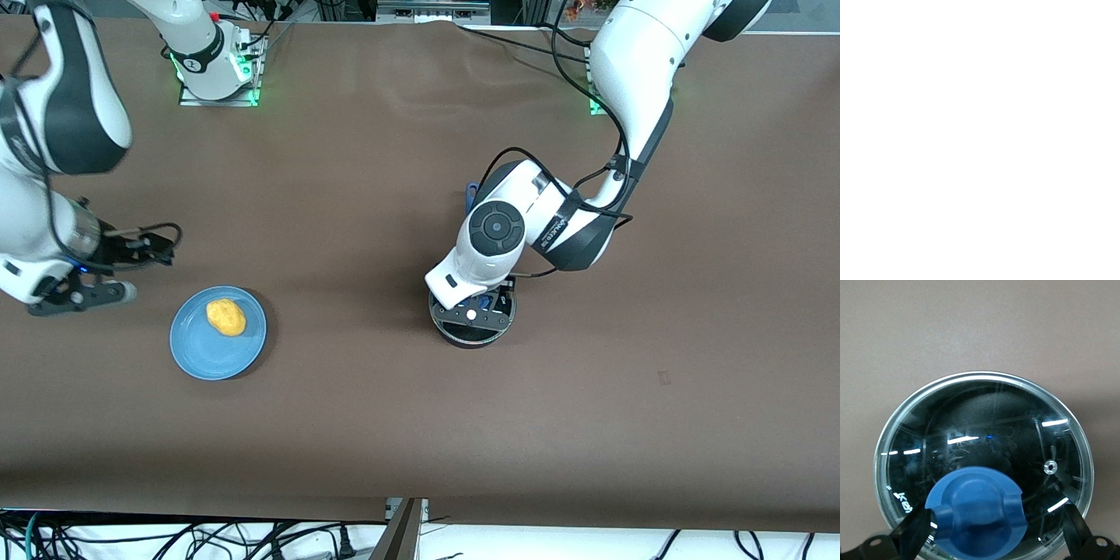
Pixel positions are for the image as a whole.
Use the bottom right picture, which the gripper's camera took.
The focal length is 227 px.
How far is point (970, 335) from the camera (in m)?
0.245
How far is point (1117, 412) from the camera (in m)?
0.264
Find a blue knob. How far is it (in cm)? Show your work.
Position in the image: (977, 510)
Edge pixels: (935, 521), (1022, 506)
Apparent size = √((1022 - 935)² + (521 - 506)²) = 88 px
Real size ≈ 5.4 cm
Depth = focal length · real size / apparent size = 227 · 5.4 / 88 = 13.9 cm
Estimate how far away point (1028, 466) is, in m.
0.186
